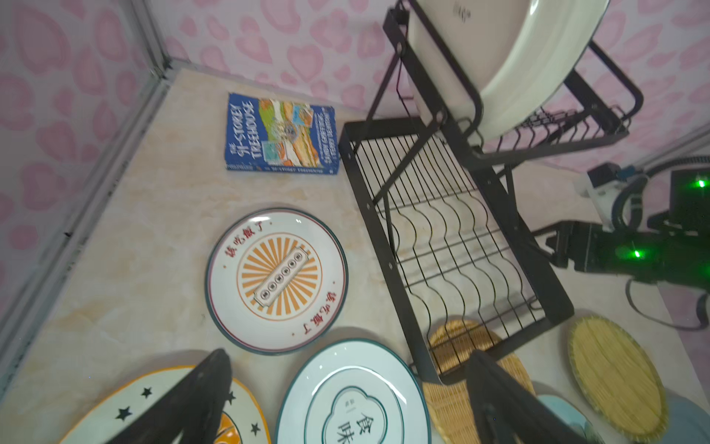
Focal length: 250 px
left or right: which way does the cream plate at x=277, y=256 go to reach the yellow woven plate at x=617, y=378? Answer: right
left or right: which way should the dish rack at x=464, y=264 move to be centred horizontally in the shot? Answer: left
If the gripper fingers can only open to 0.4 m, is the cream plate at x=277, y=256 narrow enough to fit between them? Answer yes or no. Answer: Yes.
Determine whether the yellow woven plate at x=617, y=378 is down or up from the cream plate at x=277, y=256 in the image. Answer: down
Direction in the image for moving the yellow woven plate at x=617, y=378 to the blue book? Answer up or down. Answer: up
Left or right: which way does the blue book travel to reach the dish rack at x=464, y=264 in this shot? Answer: right
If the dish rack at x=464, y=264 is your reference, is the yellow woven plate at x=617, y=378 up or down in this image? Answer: down
